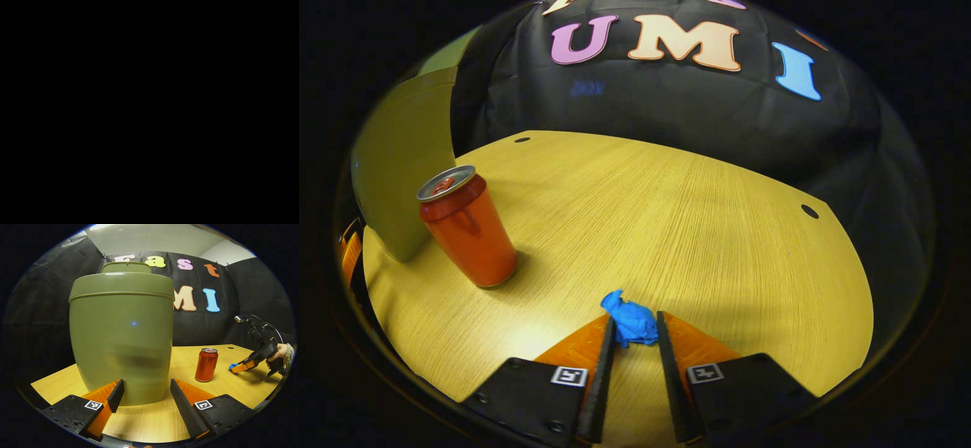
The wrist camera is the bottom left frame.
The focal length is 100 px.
What's the depth of pixel <228, 311> in this frame? A rough figure will do.
0.74 m.
Estimate how far from the lens the bin near <121, 336> is. A rough figure will do.
0.14 m.
If you stretched a string from pixel <158, 324> straight to the bin near <121, 336>, how long would it be? A rough figure will do.
0.06 m.
Where along the depth axis is pixel <145, 383>, counting from the camera? A rough figure will do.
0.16 m.
Quick check: how far is pixel <166, 317> from pixel <85, 281>? A rough figure will do.
0.15 m.
depth of pixel <166, 317>
A rough figure will do.
0.15 m.
How far is pixel <105, 357> from where the picture was taken? A rough figure will do.
0.14 m.
